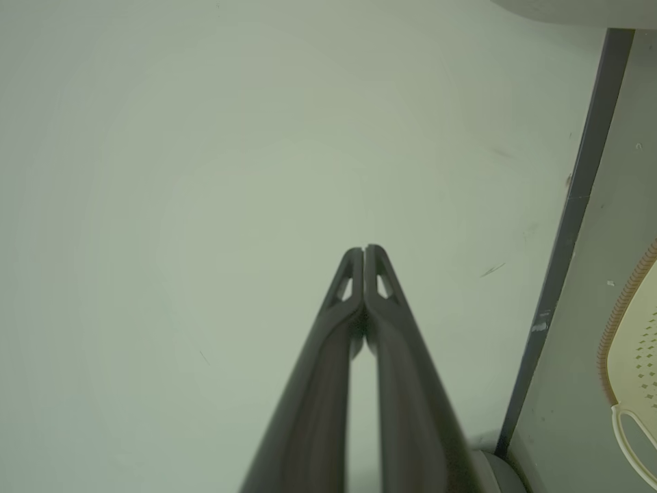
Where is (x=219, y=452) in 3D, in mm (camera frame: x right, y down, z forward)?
(-250, 475, 786)

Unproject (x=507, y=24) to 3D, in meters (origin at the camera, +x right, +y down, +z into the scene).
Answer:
(0.246, -0.306, 0.440)

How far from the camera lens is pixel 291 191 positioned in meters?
0.568

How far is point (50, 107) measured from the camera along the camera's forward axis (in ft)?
1.464

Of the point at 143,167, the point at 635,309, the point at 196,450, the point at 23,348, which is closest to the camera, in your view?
the point at 635,309

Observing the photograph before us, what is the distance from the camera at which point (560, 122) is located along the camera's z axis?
1.740ft

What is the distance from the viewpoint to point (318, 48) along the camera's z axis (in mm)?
445

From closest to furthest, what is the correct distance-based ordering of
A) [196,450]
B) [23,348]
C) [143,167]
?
[143,167] < [23,348] < [196,450]

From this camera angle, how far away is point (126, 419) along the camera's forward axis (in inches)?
27.35

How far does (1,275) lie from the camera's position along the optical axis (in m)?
0.569

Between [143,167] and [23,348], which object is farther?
[23,348]

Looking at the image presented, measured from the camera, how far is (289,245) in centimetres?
62.9

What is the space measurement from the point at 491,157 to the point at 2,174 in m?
0.750

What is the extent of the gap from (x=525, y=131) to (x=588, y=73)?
11.8 cm

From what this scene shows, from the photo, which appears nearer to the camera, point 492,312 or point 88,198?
point 88,198

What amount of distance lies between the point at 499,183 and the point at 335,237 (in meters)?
0.315

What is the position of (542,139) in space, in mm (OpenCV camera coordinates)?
(363, -182, 546)

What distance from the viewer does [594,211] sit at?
0.569m

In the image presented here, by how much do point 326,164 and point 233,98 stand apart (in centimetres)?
16.6

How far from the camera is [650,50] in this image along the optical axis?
0.414m

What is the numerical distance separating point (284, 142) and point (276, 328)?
36.6cm

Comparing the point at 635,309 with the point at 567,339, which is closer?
the point at 635,309

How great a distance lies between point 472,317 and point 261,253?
1.612 feet
